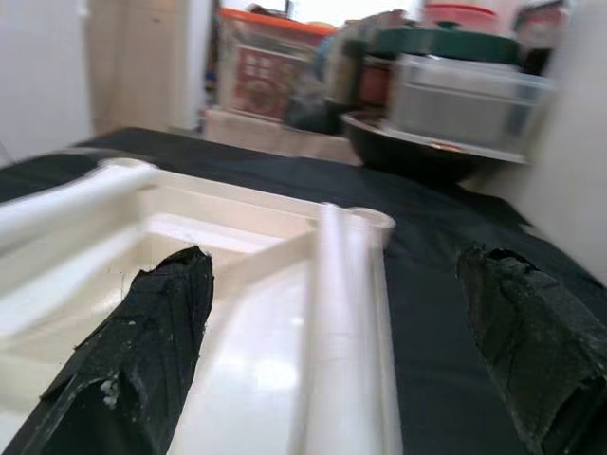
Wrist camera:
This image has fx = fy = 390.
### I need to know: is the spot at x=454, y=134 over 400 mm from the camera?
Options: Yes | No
Yes

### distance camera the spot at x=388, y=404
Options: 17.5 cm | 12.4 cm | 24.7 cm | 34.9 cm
24.7 cm

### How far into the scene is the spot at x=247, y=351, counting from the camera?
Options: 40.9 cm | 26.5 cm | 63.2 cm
26.5 cm

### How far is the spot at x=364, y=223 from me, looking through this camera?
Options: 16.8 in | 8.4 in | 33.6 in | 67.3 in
16.8 in

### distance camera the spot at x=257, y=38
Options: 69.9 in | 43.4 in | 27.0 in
43.4 in

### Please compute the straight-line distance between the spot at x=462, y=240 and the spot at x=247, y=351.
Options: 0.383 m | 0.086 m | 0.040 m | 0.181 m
0.383 m

